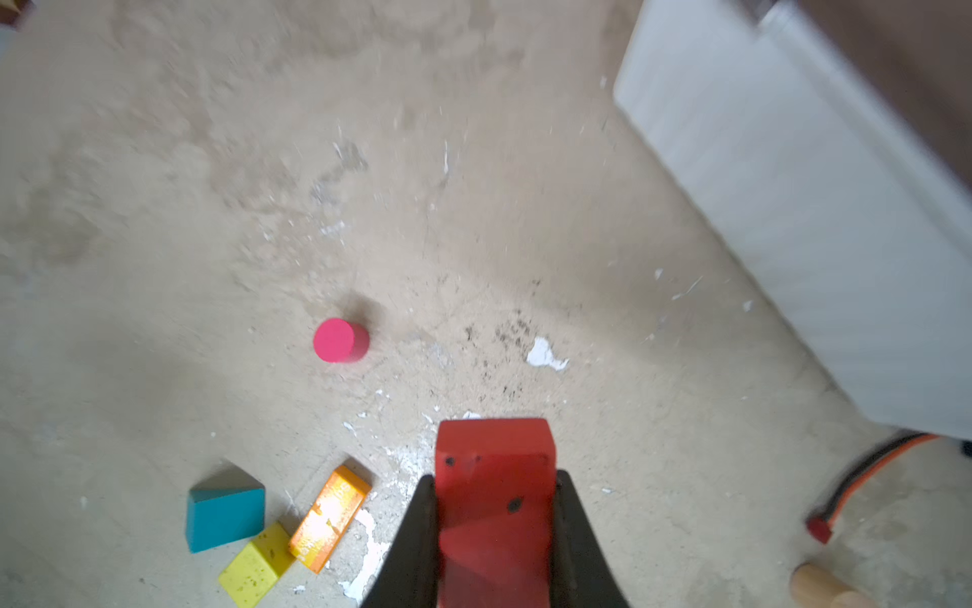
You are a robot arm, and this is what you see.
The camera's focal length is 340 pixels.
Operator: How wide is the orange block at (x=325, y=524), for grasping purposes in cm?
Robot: Approx. 2.8 cm
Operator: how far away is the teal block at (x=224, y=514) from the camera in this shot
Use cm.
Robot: Approx. 23.4 cm
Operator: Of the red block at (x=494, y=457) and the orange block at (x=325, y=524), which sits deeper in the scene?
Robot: The orange block
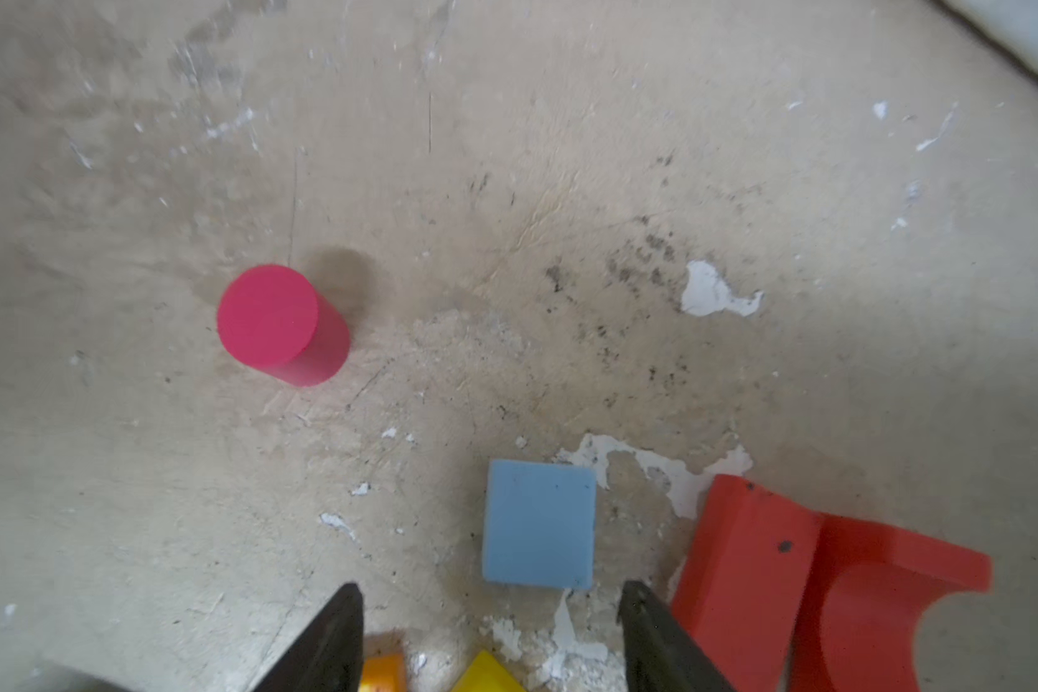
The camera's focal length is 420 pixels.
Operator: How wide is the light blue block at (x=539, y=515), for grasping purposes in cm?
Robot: Approx. 3.0 cm
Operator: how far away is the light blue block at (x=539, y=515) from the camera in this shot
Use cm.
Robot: Approx. 11.8 cm
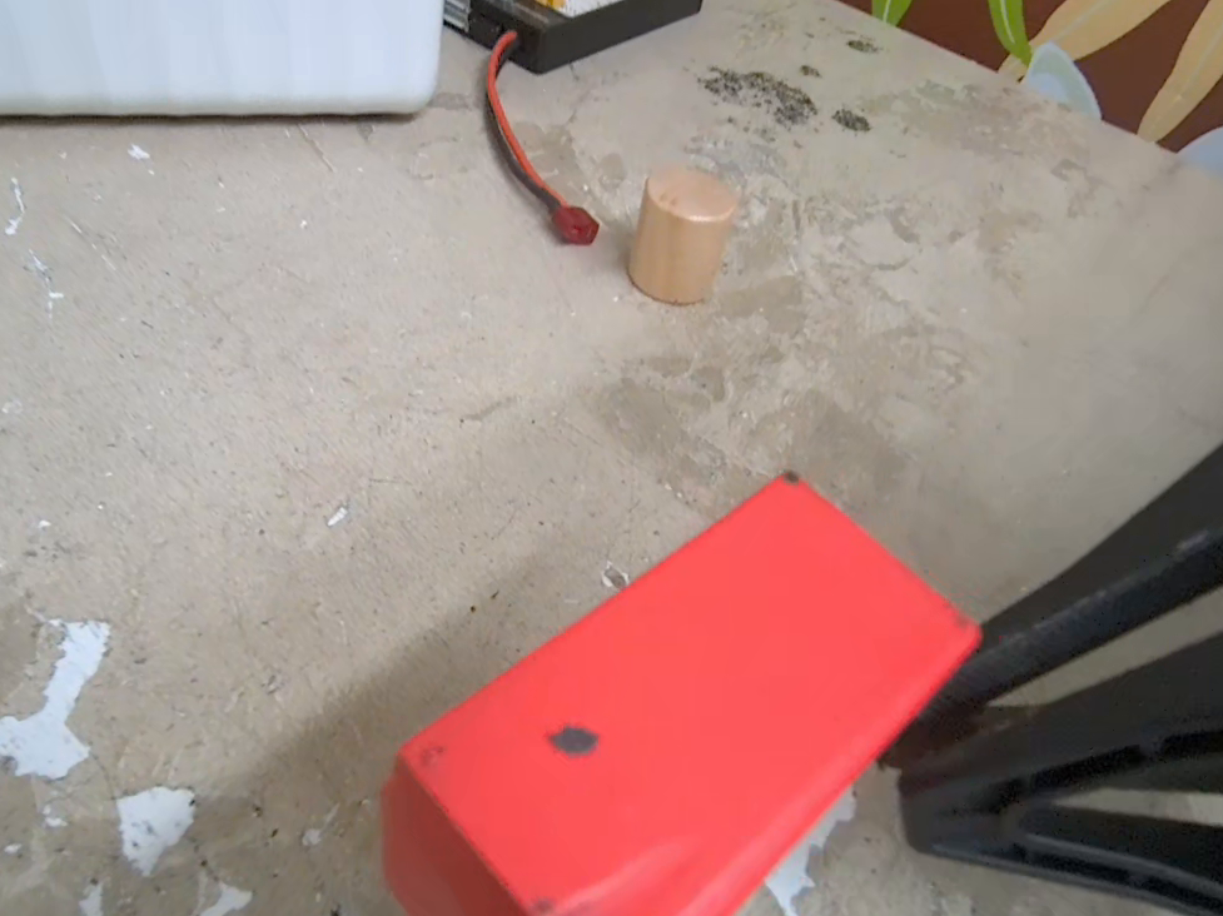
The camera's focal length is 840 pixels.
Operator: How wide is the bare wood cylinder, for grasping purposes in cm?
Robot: Approx. 2.9 cm
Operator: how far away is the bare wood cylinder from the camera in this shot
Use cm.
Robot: Approx. 26.4 cm
